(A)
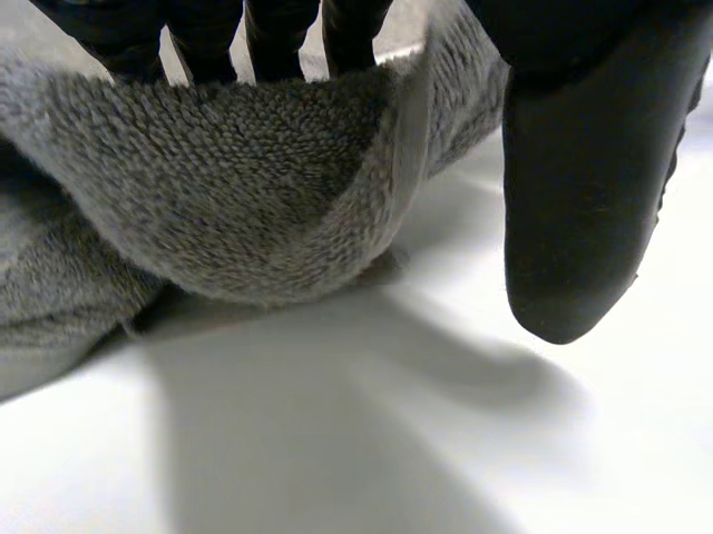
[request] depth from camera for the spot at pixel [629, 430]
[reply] Its depth is about 0.196 m.
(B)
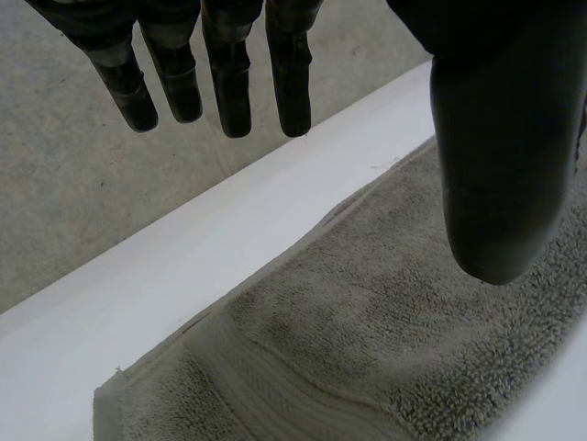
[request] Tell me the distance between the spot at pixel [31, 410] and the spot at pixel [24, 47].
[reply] Estimated: 0.493 m.
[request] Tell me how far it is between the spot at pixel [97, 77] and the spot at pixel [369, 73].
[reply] Roughly 0.595 m.
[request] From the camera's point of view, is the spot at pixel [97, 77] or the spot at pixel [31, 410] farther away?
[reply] It would be the spot at pixel [97, 77].
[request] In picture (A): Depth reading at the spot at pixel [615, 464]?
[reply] Its depth is about 0.185 m.
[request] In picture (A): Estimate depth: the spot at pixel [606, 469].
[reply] 0.184 m or so.
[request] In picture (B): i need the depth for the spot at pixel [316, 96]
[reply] The camera is 0.802 m from the spot at pixel [316, 96].
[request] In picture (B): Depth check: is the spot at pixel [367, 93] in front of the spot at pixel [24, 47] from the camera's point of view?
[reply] No.
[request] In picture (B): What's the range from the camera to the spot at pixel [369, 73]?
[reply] Roughly 0.872 m from the viewpoint.
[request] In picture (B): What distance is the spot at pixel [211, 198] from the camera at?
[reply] It's about 0.643 m away.
